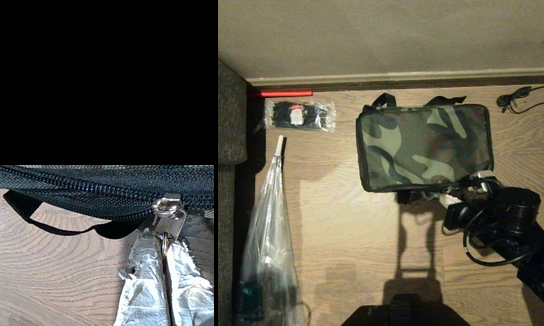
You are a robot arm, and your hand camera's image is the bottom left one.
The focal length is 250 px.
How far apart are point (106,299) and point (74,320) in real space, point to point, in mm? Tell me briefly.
Best guess: 73mm.
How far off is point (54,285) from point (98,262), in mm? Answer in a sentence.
It's about 91mm.
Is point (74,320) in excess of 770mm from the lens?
no
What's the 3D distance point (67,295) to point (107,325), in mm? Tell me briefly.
72mm or so.
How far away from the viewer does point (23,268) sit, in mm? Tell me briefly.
Maybe 400mm.
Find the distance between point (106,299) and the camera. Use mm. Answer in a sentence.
Its depth is about 314mm.
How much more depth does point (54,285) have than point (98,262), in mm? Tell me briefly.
Around 55mm deeper.
